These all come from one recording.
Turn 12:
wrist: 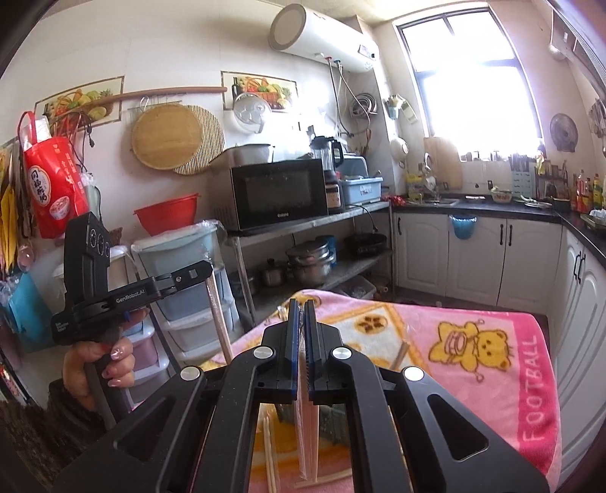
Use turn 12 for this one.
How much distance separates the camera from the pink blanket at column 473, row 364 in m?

0.341

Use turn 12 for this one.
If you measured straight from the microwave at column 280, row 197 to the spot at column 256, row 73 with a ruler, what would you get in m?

0.995

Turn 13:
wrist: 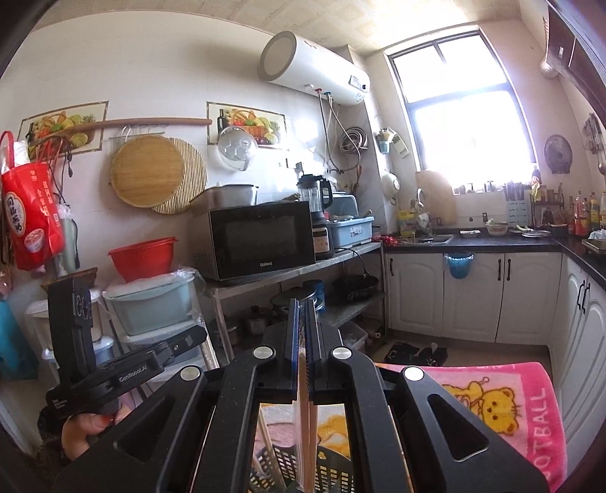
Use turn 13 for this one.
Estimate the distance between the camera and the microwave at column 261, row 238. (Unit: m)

0.857

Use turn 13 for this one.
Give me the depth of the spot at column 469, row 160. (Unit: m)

1.453

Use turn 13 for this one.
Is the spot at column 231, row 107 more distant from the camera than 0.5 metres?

yes

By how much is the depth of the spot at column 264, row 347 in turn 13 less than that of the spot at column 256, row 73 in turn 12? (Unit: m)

1.102

